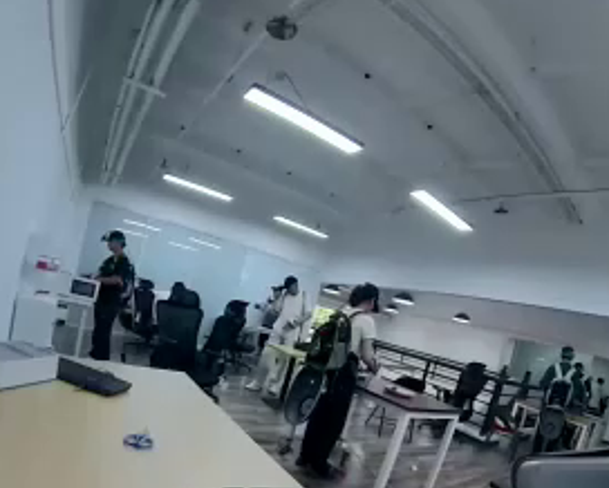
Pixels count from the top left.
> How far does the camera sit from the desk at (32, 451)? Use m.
0.44
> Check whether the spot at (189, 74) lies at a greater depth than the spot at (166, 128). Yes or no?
No
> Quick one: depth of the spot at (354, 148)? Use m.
3.25
